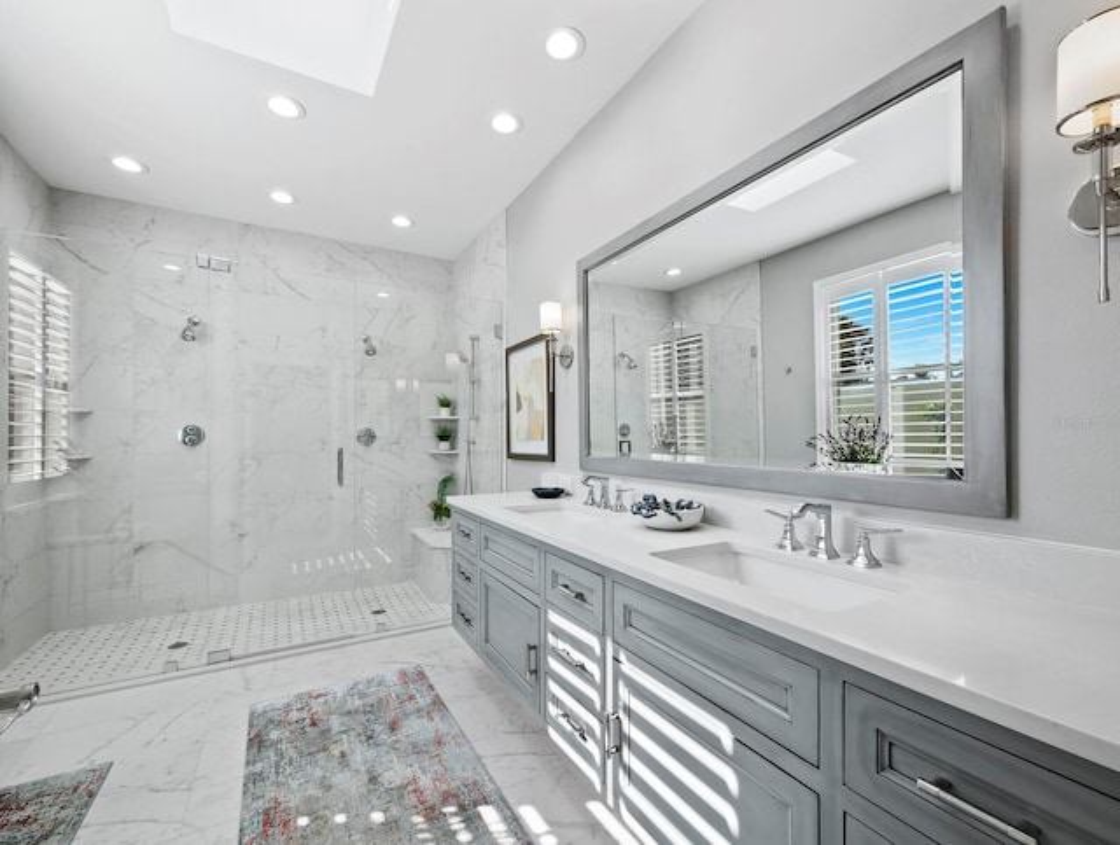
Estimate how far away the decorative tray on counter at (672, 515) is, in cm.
175.0
